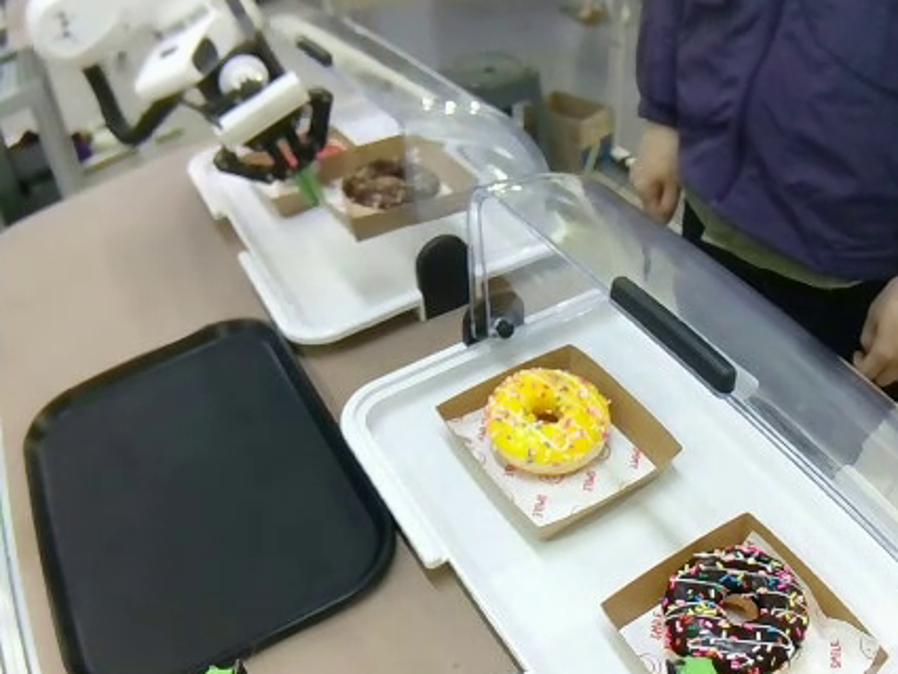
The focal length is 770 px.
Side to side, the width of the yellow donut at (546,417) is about 92 mm.
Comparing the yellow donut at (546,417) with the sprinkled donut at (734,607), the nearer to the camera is the sprinkled donut.
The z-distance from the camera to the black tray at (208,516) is 583 mm.
